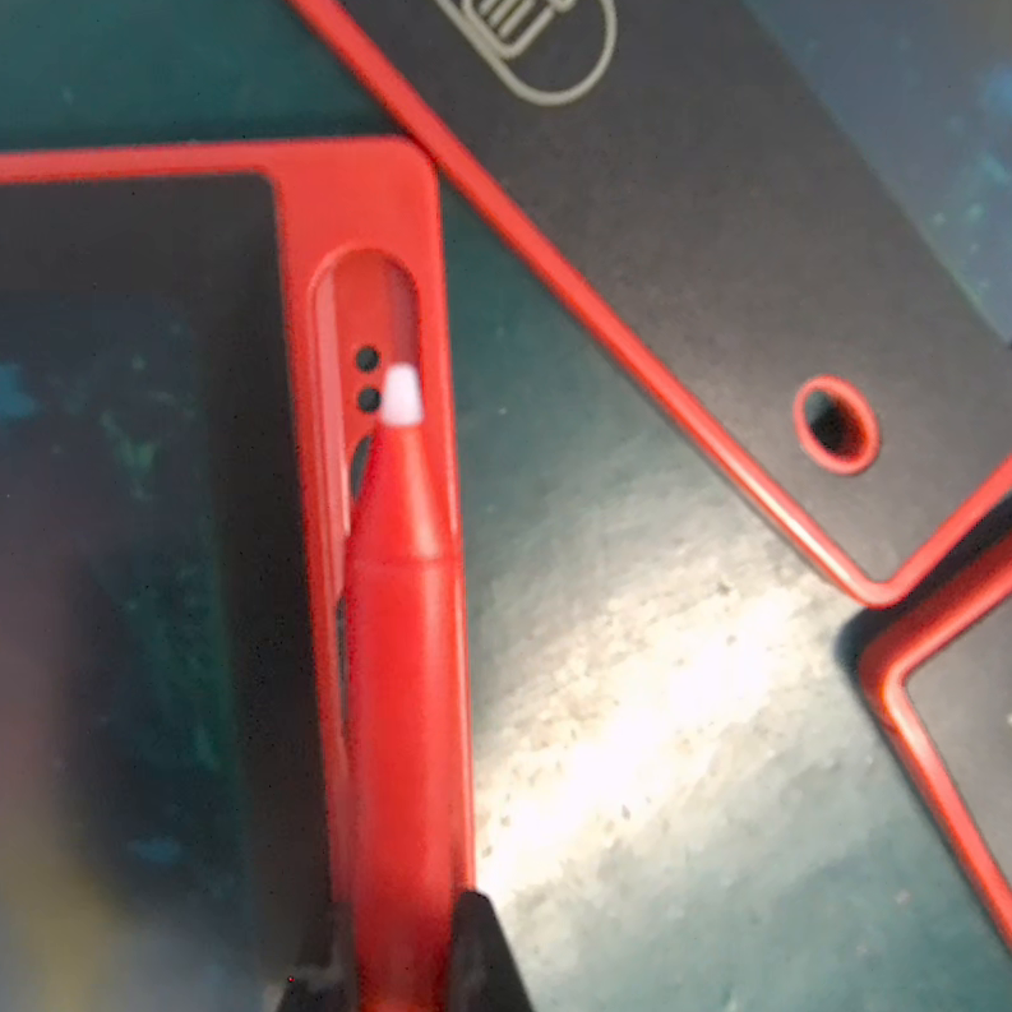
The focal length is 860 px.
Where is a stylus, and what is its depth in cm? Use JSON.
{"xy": [405, 565], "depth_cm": 8.0}
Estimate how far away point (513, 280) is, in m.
0.086
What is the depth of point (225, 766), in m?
0.093
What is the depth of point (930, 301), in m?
0.090
